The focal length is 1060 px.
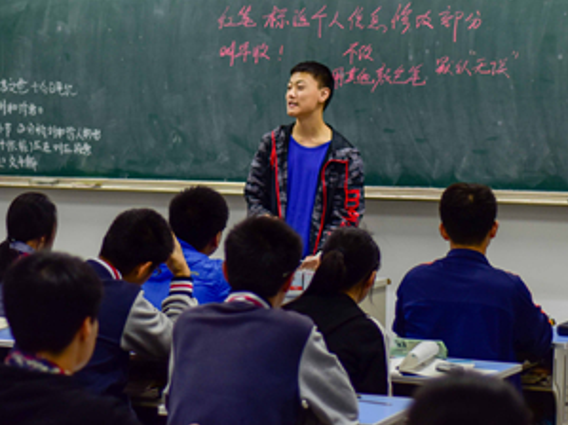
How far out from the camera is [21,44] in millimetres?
5083

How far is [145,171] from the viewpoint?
4939 millimetres

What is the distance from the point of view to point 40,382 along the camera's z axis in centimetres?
166

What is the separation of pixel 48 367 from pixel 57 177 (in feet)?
11.3

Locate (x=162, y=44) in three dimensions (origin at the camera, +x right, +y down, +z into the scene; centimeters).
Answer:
(-56, -78, 487)

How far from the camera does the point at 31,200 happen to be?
344 cm

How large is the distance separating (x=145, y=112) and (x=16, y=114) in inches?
26.7

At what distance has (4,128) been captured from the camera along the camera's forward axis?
5137 millimetres

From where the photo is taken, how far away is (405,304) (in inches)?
127

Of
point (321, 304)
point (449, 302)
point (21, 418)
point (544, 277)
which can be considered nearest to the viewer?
point (21, 418)

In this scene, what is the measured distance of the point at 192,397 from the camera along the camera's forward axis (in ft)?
7.32

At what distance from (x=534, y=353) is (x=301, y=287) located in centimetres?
88

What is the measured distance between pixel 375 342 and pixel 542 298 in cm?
210

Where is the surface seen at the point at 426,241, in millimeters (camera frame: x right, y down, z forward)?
(618, 127, 4604)

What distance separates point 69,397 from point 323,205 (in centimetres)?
253

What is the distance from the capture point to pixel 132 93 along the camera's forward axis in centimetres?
493

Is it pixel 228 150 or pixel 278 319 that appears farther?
pixel 228 150

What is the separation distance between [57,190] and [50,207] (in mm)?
1666

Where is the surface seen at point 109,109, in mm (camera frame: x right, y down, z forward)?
(-821, -487, 4978)

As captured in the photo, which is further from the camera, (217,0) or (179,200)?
(217,0)

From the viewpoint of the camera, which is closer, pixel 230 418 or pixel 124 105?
pixel 230 418

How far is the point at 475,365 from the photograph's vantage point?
111 inches

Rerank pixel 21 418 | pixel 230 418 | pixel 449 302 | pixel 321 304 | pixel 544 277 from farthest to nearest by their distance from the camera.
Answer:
pixel 544 277, pixel 449 302, pixel 321 304, pixel 230 418, pixel 21 418
